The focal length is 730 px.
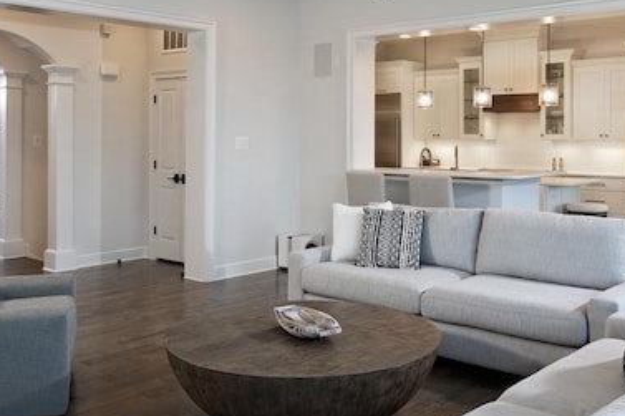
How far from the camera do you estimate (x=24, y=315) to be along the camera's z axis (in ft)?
10.8

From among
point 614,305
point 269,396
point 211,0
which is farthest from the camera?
point 211,0

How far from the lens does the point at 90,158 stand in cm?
778

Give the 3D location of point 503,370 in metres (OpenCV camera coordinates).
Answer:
(1.02, 0.86, 3.87)

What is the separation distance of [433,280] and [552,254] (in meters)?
0.72

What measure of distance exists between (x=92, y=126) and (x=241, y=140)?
68.8 inches

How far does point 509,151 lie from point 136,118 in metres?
4.97

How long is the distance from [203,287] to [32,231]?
9.30 ft

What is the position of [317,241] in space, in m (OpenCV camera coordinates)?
(0.05, 0.29, 6.42)

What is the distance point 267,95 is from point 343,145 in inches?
35.9

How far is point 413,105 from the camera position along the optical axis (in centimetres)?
1062

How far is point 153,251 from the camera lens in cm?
820

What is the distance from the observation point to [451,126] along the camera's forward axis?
10302mm

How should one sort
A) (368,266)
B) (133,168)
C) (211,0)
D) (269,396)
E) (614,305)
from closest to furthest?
1. (269,396)
2. (614,305)
3. (368,266)
4. (211,0)
5. (133,168)

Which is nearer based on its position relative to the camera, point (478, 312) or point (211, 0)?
point (478, 312)

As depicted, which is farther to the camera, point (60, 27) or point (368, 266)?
point (60, 27)

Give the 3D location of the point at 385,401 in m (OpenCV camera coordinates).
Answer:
(0.29, 0.77, 2.92)

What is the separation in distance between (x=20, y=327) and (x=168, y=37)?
5190 mm

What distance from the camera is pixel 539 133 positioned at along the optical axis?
9.63 meters

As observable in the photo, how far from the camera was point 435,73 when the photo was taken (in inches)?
410

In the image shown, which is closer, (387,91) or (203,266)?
(203,266)

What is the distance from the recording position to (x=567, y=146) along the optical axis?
9490mm

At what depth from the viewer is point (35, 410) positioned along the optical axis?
11.0 ft
